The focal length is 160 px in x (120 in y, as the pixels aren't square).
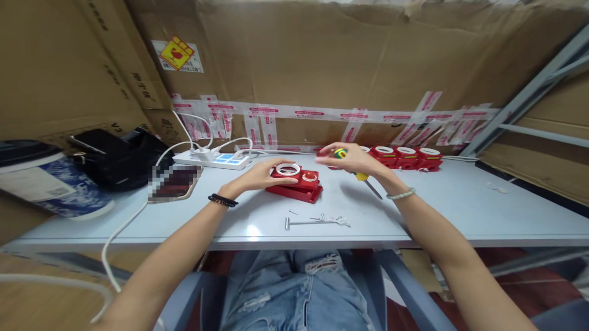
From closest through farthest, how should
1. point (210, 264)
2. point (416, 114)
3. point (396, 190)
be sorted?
point (396, 190), point (416, 114), point (210, 264)

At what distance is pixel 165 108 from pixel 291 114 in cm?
35.5

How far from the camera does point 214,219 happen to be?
25.6cm

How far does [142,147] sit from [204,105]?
218 millimetres

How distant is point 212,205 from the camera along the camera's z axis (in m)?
0.261

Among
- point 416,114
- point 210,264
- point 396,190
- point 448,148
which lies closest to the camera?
point 396,190

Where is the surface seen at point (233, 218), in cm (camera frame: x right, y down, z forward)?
(-11.9, 13.8, 31.0)

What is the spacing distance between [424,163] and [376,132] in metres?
0.197

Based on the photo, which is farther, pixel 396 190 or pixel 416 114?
pixel 416 114

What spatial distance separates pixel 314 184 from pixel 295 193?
50 millimetres

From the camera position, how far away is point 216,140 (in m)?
0.557

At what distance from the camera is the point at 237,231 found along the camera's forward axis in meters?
0.280

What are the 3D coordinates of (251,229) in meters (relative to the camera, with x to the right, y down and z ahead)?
(-0.076, 0.153, 0.284)

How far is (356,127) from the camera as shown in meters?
0.483

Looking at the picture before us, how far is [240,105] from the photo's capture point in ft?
1.495

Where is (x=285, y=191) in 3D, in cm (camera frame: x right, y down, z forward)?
(-1.9, 7.7, 35.4)

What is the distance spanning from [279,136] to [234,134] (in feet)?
0.488

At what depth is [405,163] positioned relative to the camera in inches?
19.03

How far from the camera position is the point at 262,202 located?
0.350 m

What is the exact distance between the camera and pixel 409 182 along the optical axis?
47.3cm

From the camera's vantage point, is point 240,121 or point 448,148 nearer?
point 240,121

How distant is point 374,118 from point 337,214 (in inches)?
14.88
